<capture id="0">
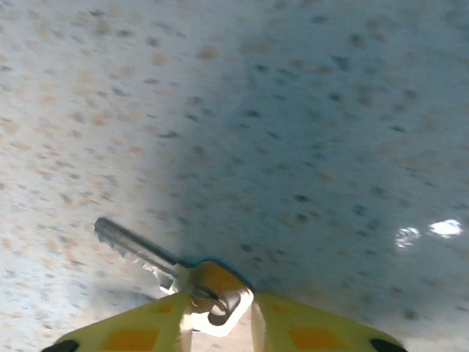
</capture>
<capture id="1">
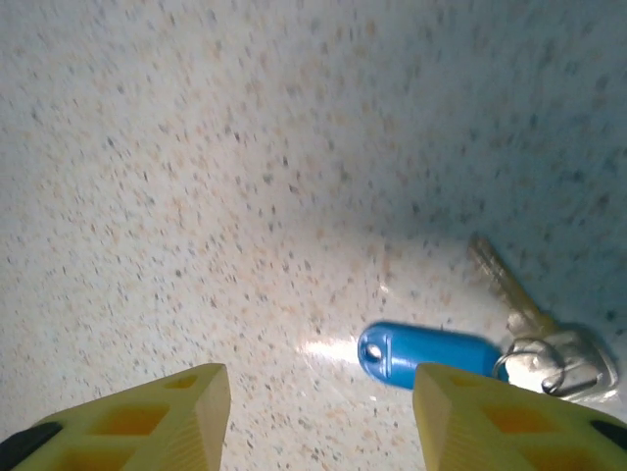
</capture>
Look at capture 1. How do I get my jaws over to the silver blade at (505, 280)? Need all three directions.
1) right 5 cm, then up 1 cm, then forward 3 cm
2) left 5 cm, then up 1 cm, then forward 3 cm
1) right 5 cm, then up 1 cm, then forward 3 cm

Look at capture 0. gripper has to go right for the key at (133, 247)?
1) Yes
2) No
2) No

